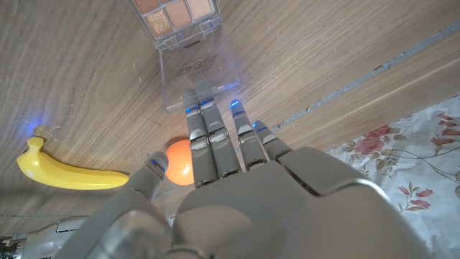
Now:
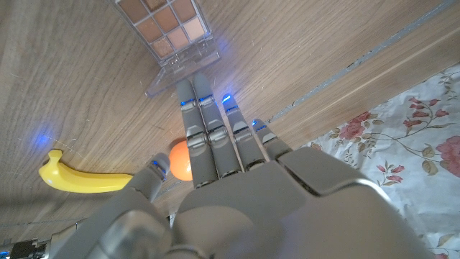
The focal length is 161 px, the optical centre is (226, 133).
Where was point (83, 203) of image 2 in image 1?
[72, 200]
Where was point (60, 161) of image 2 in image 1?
[42, 151]
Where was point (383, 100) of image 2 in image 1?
[406, 114]
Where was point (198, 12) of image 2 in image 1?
out of view
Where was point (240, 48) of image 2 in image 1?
[253, 32]
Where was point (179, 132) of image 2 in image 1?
[177, 129]
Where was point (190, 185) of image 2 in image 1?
[188, 188]
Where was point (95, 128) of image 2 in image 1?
[81, 116]
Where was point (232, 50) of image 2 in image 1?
[244, 33]
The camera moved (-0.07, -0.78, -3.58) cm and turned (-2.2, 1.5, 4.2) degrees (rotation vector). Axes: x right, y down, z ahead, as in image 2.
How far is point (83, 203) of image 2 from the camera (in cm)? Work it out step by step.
Same point in image 1: (72, 200)
Lens distortion: small, but non-square pixels can throw off triangulation
Estimated depth ≈ 45.3 cm
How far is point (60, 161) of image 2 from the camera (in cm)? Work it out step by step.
Same point in image 1: (42, 151)
Lens distortion: small
Corrected for the turn = (42, 151) rotated by (2.2, -1.5, -4.2) degrees = (35, 159)
Parallax in x = 35 - 60 = -25 px
Pixels from centre = 35 - 226 = -191 px
Depth = (focal length * move right - pixels from centre * move ahead) / parallax = (161 * (-0.07) - (-191) * (-3.58)) / (-25) = (-11.27 - 683.78) / (-25) = -695.05 / (-25) = 27.8 cm
